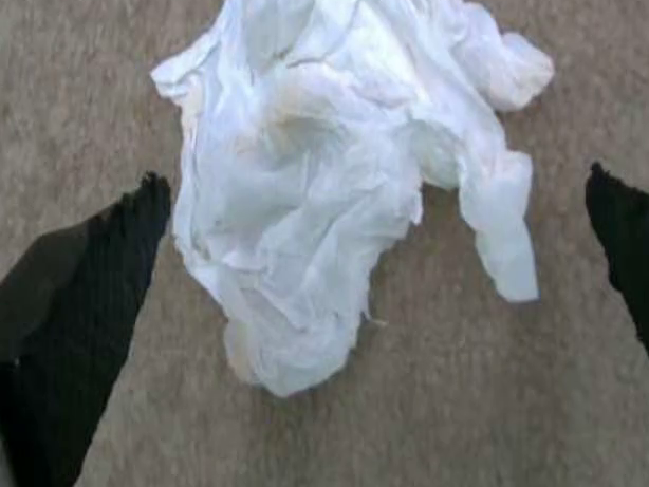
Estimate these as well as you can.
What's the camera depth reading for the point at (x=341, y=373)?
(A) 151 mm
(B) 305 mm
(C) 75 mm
A

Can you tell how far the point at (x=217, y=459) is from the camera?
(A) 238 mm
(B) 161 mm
B

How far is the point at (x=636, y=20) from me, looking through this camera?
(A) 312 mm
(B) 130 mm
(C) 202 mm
B

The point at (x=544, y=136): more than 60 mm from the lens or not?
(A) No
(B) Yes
B

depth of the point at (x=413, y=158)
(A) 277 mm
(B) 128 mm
B

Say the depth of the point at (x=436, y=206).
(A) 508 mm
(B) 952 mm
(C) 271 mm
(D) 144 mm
D

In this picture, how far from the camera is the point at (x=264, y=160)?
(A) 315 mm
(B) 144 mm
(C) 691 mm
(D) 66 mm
B

